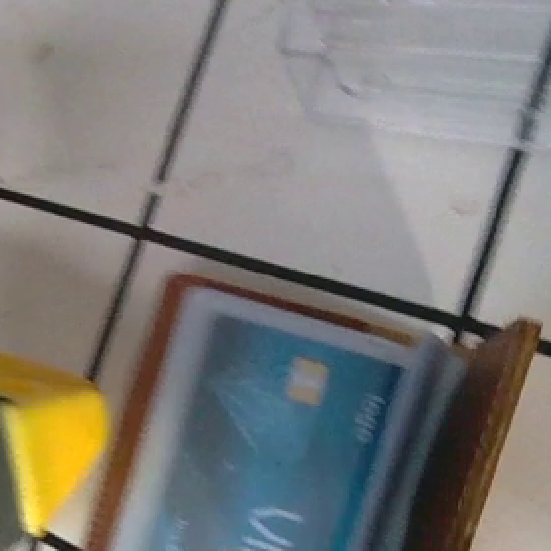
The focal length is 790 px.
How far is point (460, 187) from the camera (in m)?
0.207
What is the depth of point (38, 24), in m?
0.279
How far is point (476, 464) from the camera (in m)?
0.157
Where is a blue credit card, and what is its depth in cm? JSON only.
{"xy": [284, 419], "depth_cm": 20.4}
